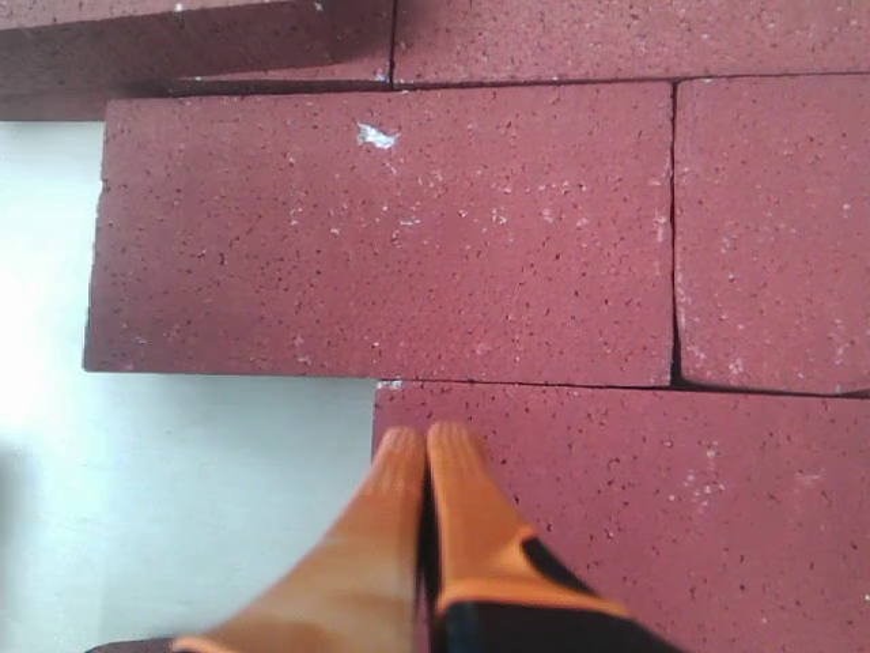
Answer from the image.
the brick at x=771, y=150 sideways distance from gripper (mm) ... right 128
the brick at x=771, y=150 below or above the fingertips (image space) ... above
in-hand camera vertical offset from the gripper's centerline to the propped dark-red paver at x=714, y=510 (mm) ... down 83
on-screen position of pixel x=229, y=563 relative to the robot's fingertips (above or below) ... below
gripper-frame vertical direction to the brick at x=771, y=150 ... up
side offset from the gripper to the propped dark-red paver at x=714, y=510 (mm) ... right 102
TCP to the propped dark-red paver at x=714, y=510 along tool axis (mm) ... 96
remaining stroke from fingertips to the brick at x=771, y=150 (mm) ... 151
